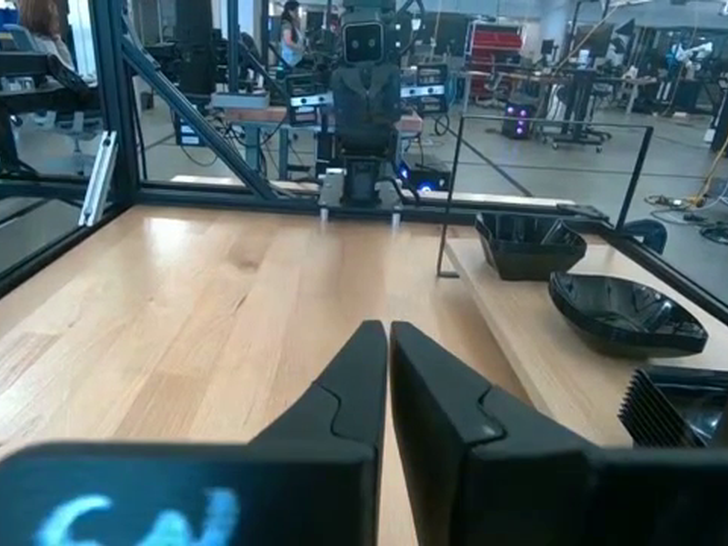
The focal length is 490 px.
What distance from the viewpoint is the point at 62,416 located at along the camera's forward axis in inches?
12.85

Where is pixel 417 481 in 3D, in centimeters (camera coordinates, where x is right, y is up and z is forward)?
(0.9, -3.5, 8.4)

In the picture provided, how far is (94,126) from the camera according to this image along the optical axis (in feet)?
2.40

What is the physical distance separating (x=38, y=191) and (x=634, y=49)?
4.50 metres

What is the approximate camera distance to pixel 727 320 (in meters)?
0.52

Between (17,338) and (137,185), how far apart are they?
38.2cm

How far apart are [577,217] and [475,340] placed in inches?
15.86

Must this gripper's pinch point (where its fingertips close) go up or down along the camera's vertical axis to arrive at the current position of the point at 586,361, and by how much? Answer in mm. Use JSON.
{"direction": "down", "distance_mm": 55}

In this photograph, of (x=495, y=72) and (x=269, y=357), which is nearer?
(x=269, y=357)

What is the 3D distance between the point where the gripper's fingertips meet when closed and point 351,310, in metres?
0.38

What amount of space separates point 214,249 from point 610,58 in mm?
4339

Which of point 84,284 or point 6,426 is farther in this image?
point 84,284

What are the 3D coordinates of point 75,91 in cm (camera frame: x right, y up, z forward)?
(-47.9, 30.1, 78.2)

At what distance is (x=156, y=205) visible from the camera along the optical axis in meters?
0.71

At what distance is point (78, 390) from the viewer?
34.9 centimetres

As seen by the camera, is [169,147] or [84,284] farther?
[169,147]

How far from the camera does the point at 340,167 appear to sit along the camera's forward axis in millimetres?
700

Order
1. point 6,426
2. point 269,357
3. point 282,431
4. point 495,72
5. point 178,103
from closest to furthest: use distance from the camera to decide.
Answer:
point 282,431, point 6,426, point 269,357, point 178,103, point 495,72

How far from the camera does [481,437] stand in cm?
6.2

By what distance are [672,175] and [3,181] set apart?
4.15 m

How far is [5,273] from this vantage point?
486 mm

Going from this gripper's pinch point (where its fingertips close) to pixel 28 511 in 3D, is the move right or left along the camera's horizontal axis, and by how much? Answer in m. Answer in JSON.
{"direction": "left", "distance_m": 0.028}

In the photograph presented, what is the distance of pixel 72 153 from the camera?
72.7 centimetres

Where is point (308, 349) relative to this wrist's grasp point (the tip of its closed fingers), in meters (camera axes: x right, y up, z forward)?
(-0.052, -0.047, 0.310)

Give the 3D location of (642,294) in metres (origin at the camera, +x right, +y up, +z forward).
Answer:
(0.239, -0.019, 0.437)

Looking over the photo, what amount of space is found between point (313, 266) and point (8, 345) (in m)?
0.30

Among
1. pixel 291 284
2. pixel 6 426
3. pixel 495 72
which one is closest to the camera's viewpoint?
pixel 6 426
